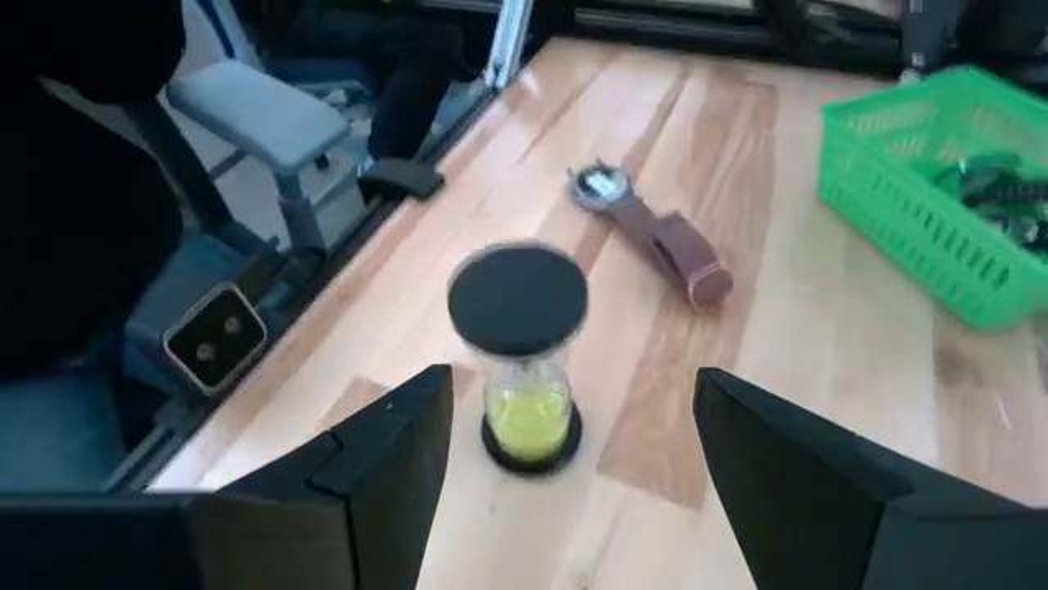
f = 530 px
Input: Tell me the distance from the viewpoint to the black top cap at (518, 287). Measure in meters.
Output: 0.176 meters
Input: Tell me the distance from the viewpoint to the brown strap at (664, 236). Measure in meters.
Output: 0.294 meters
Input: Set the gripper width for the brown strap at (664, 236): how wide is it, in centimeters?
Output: 2.8 centimeters
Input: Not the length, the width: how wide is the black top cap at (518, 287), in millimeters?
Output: 45 millimeters
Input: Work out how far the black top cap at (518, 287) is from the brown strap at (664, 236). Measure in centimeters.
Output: 14.5 centimeters
